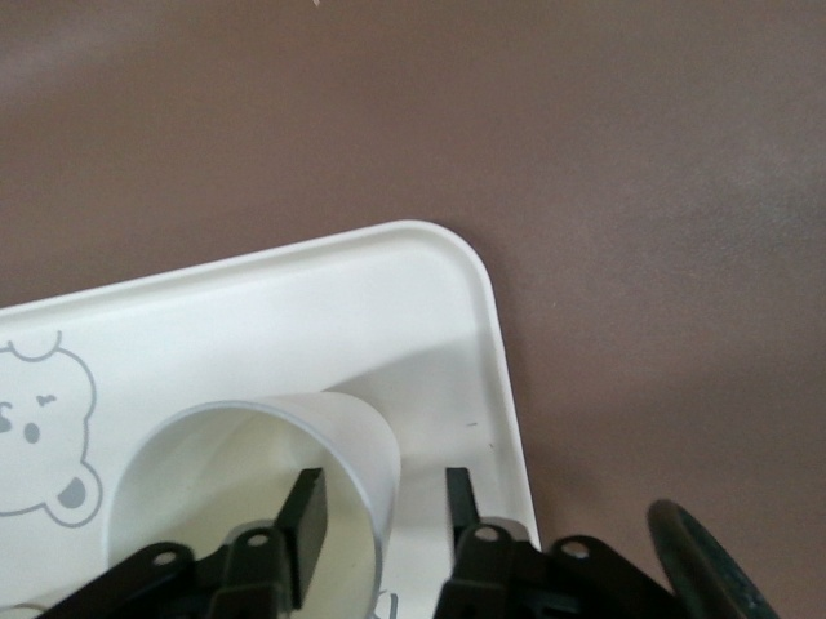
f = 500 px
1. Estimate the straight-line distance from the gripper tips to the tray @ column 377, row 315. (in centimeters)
Approximately 7.2cm.
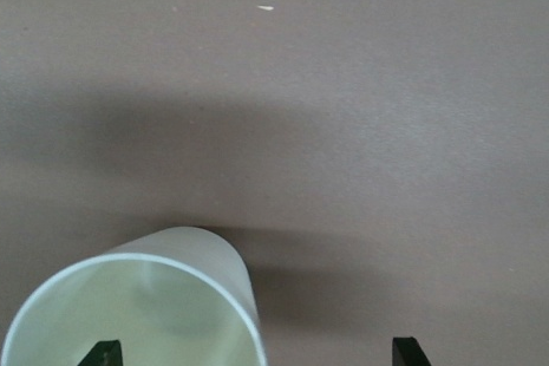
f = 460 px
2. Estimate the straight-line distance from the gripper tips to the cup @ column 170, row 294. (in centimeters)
Approximately 6.1cm.
